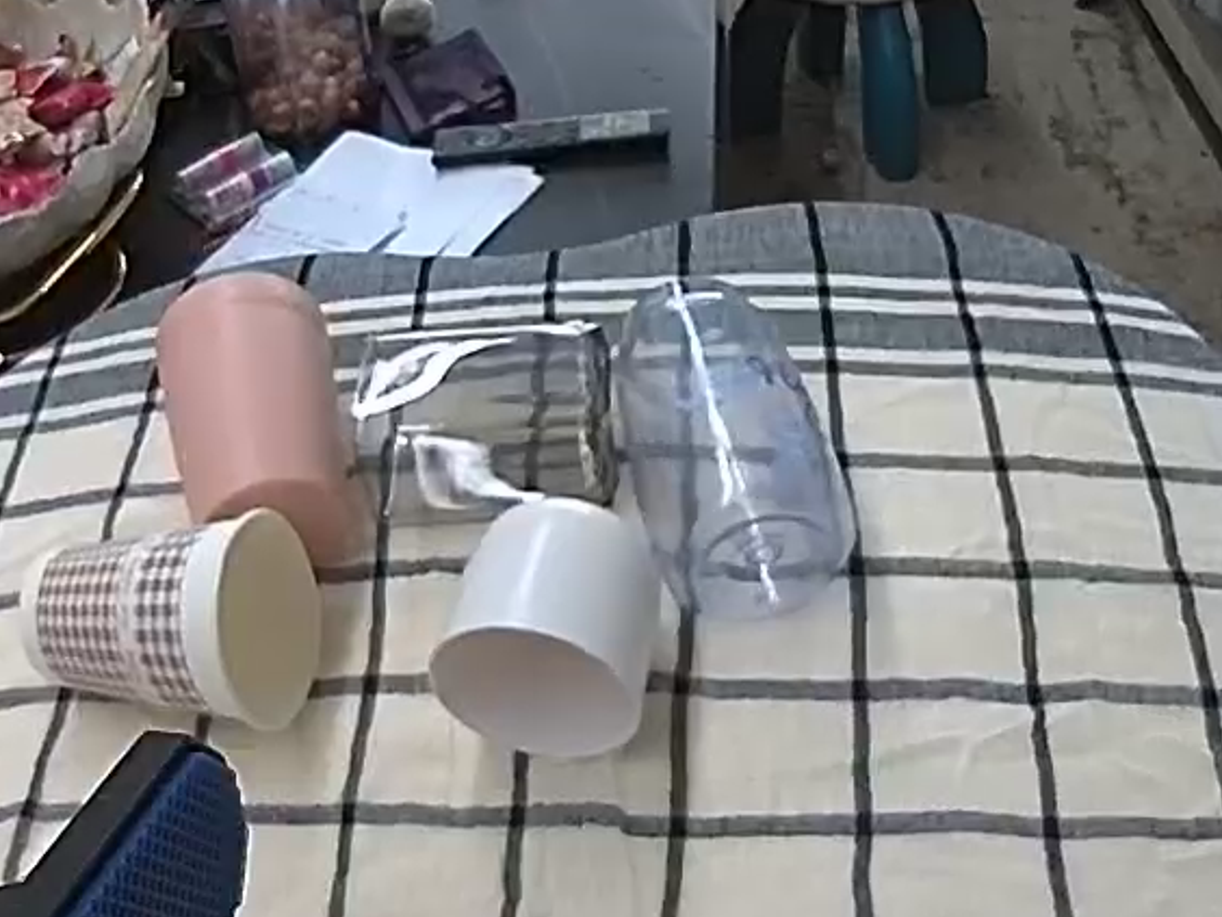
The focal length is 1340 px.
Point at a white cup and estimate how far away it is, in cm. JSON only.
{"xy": [540, 666], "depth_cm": 39.1}
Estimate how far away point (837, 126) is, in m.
1.66
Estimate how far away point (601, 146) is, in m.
0.87
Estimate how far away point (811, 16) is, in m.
1.70
